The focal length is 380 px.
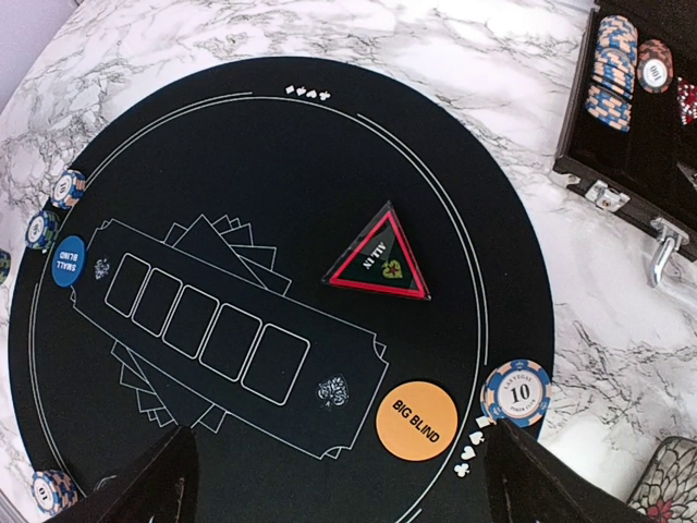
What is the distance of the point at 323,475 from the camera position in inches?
8.17

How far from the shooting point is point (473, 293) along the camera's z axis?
22.6 centimetres

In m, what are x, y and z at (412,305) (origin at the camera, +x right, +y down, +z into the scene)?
(0.045, 0.029, 0.230)

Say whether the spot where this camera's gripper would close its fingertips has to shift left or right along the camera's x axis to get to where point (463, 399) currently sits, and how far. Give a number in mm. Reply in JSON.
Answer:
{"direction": "right", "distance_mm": 74}

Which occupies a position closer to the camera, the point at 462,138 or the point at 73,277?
the point at 462,138

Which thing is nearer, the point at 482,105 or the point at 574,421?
the point at 574,421

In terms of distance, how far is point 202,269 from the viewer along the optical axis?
260 mm

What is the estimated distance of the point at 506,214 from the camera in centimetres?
23.6

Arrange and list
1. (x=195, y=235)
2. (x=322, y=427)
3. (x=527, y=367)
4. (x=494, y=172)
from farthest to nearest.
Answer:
(x=195, y=235), (x=494, y=172), (x=322, y=427), (x=527, y=367)

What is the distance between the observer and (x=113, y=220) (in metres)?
0.290

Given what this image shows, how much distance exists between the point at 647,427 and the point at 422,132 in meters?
0.271

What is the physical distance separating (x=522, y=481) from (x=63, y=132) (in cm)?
51.2

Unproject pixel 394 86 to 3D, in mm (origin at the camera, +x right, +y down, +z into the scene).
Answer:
(45, -139, 281)

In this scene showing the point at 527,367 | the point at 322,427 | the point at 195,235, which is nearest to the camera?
the point at 527,367

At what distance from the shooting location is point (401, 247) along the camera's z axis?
0.774 feet

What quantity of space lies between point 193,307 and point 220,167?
0.113 metres

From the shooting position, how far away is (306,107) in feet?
0.944

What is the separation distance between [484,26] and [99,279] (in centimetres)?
41.6

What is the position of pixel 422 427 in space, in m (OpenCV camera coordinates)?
(0.049, 0.100, 0.204)

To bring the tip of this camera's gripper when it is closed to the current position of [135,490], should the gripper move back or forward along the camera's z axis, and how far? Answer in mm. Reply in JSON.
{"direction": "back", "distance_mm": 34}

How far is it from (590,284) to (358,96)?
22.4 centimetres

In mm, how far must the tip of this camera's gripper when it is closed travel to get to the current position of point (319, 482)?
144

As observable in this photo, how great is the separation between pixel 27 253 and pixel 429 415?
410mm

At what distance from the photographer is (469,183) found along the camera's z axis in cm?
24.7

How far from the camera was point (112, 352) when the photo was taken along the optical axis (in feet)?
0.835

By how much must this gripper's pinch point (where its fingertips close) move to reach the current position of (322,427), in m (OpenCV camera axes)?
(-0.011, 0.052, 0.123)
